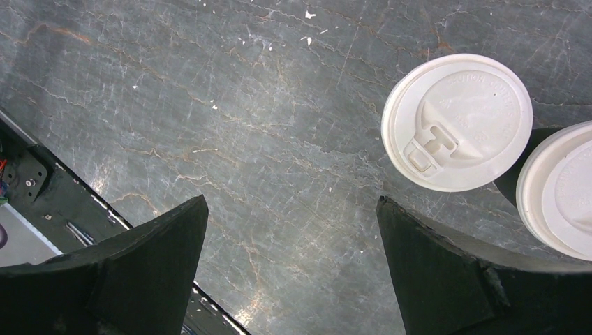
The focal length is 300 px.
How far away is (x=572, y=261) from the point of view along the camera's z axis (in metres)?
0.293

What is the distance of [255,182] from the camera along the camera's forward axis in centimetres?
35.6

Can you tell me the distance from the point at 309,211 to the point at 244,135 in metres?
0.115

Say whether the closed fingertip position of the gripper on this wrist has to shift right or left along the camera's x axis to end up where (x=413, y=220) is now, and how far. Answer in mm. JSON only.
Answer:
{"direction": "right", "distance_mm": 44}

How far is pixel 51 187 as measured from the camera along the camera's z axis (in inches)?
16.93

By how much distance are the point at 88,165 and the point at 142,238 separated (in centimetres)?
39.7

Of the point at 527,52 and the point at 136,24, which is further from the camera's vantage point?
the point at 136,24

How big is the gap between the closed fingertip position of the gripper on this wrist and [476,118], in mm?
129

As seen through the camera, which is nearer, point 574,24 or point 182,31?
point 574,24

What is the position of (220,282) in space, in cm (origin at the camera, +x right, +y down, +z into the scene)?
(-9.7, 15.0, 39.6)

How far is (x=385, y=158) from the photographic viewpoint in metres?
0.316

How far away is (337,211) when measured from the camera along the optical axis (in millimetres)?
339

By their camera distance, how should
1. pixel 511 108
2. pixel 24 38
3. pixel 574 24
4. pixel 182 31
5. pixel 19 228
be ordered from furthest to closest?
pixel 19 228, pixel 24 38, pixel 182 31, pixel 574 24, pixel 511 108

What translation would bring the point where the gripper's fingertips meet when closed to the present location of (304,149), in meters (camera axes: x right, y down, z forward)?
(0.012, -0.038, 0.185)

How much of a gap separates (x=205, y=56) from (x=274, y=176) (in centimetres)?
15.6

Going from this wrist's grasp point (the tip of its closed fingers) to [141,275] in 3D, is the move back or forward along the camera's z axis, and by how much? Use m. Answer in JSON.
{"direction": "back", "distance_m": 0.064}

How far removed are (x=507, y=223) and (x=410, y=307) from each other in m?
0.257

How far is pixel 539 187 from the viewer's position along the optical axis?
0.610 ft

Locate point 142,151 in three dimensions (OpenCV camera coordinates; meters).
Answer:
(-0.195, -0.022, 0.385)

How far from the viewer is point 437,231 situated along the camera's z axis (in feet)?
0.315

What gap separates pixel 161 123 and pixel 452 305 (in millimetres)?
368

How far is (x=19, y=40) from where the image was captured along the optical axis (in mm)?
396

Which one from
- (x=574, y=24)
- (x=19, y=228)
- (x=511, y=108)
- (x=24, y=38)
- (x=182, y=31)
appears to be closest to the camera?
(x=511, y=108)

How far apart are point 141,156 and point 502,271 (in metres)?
0.406

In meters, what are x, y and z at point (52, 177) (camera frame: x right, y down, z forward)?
(-0.347, 0.013, 0.427)

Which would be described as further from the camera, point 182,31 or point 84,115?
point 84,115

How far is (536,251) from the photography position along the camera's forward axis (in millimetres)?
299
